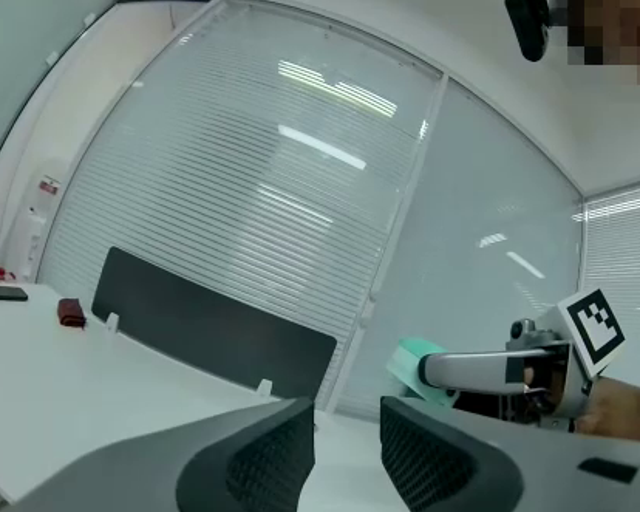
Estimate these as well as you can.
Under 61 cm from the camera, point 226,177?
Nope.
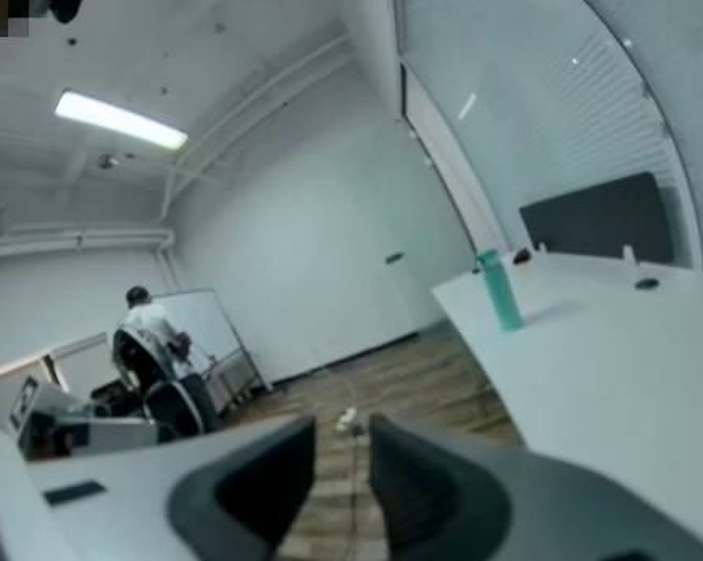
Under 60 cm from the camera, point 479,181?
Nope.
